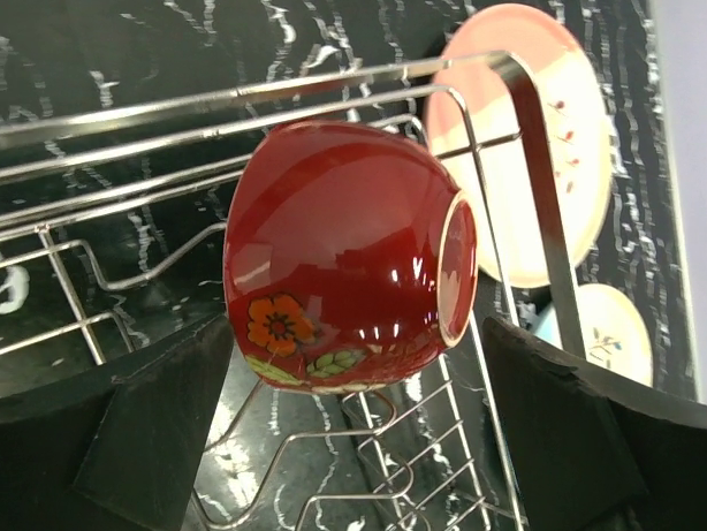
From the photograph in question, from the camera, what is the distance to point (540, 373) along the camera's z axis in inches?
4.01

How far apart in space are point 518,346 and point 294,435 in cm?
17.8

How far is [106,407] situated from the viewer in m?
0.079

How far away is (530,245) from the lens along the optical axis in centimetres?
35.2

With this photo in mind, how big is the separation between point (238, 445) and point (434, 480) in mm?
152

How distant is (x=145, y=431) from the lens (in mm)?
94

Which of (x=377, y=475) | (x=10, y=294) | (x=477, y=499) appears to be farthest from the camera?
(x=477, y=499)

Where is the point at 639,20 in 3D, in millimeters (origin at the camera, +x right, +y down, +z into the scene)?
(281, -241, 433)

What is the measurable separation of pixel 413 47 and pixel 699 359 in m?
0.524

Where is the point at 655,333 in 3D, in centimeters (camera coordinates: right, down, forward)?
(32.4, 7.3, 47.1)

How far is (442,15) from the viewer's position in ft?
0.999

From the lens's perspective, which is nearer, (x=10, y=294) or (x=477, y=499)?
(x=10, y=294)

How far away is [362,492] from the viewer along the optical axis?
28.6 centimetres

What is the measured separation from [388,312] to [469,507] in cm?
28.0

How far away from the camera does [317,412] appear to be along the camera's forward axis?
0.877 ft

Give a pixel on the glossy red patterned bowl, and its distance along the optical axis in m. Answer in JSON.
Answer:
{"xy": [335, 257], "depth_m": 0.126}

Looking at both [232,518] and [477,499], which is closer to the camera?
[232,518]

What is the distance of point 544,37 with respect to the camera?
34.8cm
